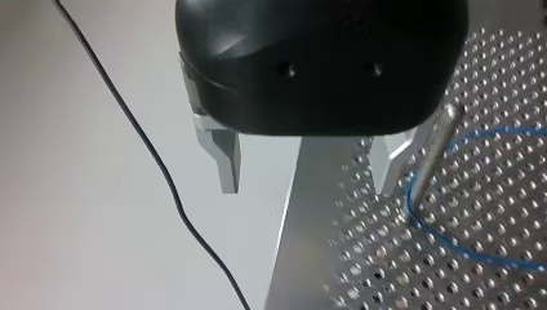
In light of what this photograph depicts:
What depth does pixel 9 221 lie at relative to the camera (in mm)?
452

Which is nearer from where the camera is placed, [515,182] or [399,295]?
[399,295]

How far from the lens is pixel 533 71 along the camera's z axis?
433 millimetres

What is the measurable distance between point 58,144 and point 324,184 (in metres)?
0.343

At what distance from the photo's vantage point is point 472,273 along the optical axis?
0.337 m

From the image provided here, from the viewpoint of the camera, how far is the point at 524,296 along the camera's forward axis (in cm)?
32.4

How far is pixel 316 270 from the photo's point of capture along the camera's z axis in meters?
0.350

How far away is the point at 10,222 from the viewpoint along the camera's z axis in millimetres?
450

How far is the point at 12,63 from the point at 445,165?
0.600 m

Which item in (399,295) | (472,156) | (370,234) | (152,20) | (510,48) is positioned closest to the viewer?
(399,295)

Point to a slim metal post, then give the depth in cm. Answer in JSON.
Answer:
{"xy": [434, 149], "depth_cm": 26.3}

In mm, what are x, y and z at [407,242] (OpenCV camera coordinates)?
(117, 68, 355)

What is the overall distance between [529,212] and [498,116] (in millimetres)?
107

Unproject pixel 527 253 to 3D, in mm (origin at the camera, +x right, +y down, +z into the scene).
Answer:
(216, 75, 342)

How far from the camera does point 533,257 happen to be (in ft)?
1.107

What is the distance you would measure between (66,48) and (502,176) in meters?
0.585

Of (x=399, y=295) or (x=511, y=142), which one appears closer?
(x=399, y=295)

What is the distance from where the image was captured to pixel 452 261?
34.4cm
